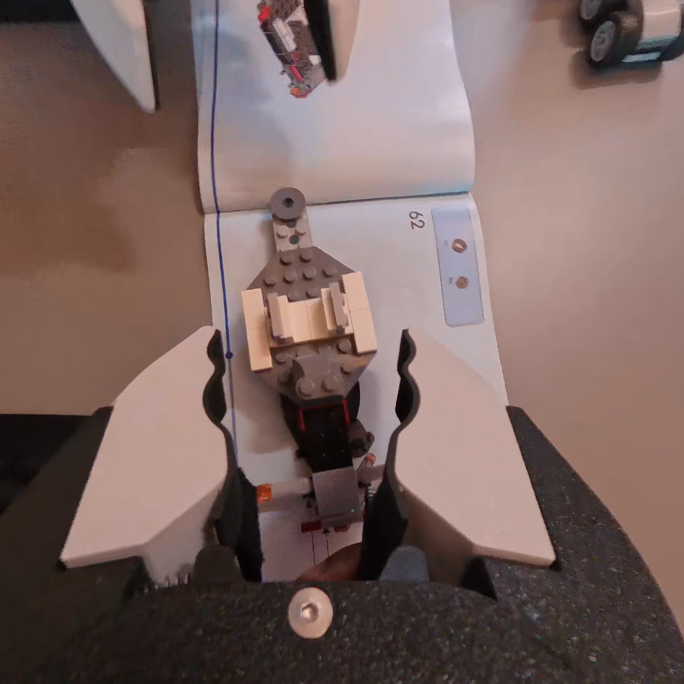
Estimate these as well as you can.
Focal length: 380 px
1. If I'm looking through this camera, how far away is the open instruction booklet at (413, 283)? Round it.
18 cm
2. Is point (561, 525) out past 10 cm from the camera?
no
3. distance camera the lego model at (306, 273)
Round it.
15 cm
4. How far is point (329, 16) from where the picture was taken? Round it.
12 cm
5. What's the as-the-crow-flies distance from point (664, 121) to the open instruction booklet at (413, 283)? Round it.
15 cm
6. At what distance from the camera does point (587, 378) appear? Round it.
17 cm
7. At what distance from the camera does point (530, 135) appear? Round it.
19 cm
